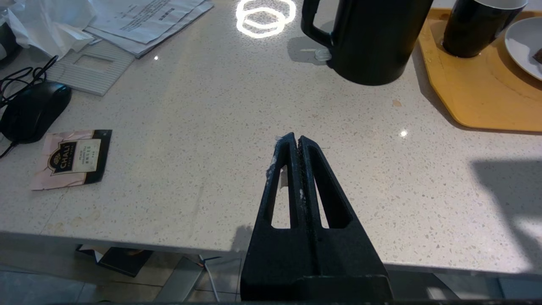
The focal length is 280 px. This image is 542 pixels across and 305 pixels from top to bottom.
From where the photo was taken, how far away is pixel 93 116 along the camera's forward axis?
41.5cm

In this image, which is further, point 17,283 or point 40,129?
point 17,283

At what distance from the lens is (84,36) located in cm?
48.7

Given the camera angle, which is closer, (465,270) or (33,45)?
(465,270)

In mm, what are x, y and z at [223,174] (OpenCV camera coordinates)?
(-63, 24, 363)

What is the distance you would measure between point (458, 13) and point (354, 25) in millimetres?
188

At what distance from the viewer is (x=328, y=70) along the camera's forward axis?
1.539 feet

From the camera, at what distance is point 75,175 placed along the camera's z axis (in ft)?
1.193

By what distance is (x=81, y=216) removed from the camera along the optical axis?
338 millimetres

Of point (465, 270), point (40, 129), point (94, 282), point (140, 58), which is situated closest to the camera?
point (465, 270)

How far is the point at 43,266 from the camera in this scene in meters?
1.105

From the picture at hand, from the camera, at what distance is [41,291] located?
1.064 metres

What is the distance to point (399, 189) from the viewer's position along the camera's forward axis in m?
0.353

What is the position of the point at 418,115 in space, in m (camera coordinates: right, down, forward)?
(0.223, -0.062, 0.416)

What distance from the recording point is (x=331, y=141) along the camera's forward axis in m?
0.392

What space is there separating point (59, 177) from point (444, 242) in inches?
19.35

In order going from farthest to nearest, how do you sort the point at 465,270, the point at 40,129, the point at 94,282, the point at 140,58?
the point at 94,282, the point at 140,58, the point at 40,129, the point at 465,270

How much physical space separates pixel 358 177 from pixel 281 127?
0.423 ft

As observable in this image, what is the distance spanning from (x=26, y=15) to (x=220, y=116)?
0.389 m

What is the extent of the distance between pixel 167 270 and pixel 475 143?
1052 millimetres

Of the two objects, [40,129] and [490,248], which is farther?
[40,129]

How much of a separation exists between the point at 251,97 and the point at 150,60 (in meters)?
0.200

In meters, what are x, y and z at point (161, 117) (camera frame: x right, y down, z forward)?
(-0.165, -0.060, 0.414)
